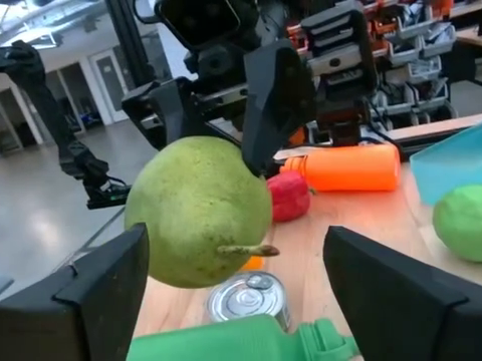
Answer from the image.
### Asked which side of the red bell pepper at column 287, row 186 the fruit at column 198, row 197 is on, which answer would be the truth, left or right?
left

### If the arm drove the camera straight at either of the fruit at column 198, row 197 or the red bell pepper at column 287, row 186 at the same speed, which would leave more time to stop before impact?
the red bell pepper

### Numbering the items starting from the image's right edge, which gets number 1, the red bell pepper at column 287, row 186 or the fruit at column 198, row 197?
the red bell pepper

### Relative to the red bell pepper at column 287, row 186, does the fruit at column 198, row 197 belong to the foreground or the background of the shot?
the foreground

